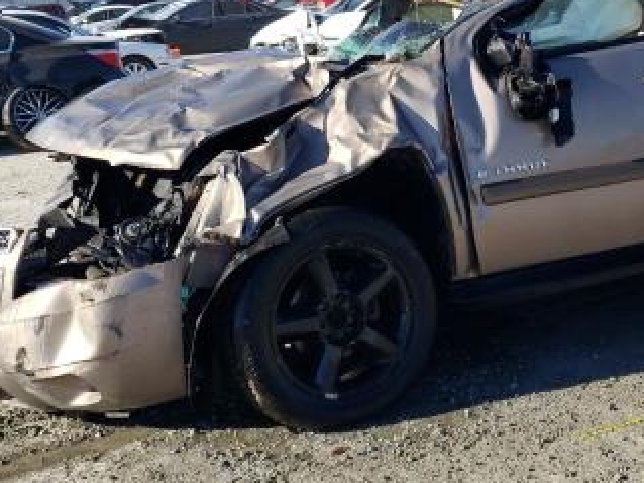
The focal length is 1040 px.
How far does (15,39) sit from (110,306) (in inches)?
338

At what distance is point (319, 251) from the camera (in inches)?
155

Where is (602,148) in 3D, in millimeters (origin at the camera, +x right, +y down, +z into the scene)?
(1167, -386, 4248)

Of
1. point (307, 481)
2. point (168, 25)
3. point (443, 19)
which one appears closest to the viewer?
point (307, 481)

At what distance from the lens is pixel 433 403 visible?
166 inches

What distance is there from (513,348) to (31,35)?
8521 mm

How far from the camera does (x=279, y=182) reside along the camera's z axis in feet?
12.9

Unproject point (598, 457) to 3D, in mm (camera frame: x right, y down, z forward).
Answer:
(966, 756, 3604)

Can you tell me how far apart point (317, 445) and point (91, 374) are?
85cm

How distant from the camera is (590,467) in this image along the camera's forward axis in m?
3.54

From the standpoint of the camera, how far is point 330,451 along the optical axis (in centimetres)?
387

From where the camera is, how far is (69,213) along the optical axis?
4647mm

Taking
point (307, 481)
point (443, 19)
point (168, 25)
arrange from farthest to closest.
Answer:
point (168, 25) > point (443, 19) > point (307, 481)

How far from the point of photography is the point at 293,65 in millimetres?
4478

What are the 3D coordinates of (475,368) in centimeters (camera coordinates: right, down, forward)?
(67, 55, 452)

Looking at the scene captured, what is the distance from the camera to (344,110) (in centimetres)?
407

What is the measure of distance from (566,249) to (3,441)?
236 centimetres

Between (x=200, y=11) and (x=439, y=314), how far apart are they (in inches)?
807

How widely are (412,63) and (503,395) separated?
1.39 meters

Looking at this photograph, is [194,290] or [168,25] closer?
[194,290]

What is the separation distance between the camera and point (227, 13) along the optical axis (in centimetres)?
2416
